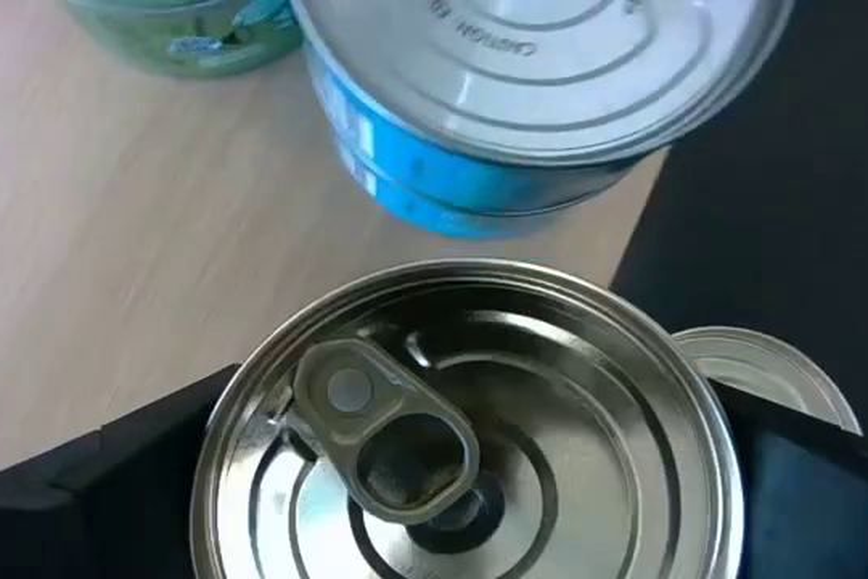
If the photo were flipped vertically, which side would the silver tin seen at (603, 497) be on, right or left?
right

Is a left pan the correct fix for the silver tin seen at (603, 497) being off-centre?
no

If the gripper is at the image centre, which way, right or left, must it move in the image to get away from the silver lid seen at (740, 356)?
left

